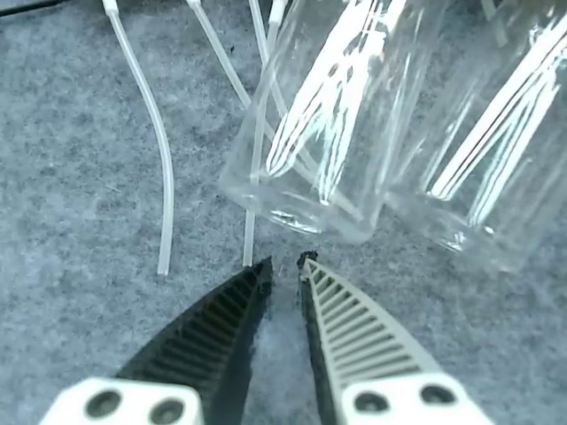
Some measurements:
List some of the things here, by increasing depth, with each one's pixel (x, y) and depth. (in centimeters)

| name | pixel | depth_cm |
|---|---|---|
| clear glass vial | [484, 180] | 13.0 |
| clear glass vial | [315, 149] | 13.4 |
| white plastic tube | [260, 130] | 13.7 |
| white plastic tube | [237, 86] | 13.8 |
| white plastic tube | [274, 29] | 13.9 |
| white plastic tube | [258, 23] | 13.9 |
| white plastic tube | [167, 214] | 13.9 |

